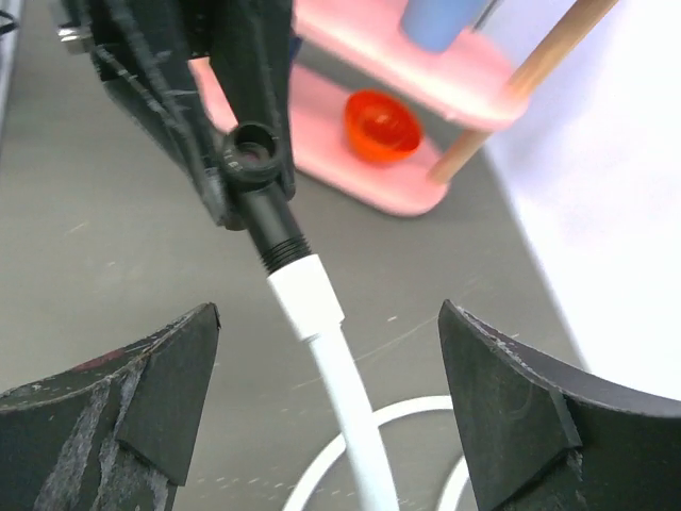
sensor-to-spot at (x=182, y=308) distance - 41.0 centimetres
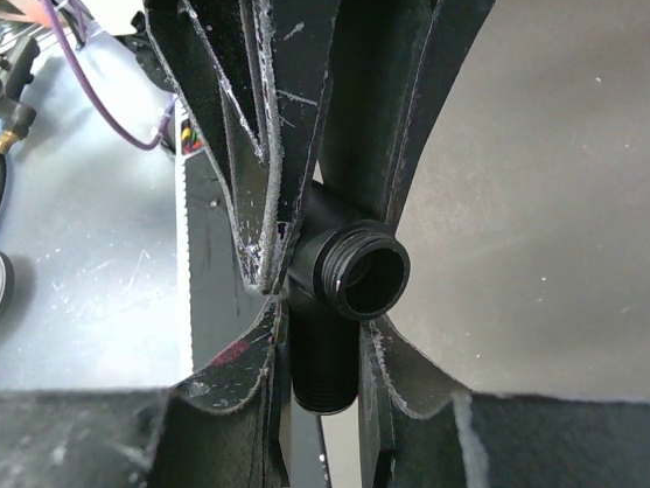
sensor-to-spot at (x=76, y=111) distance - 66.0 centimetres
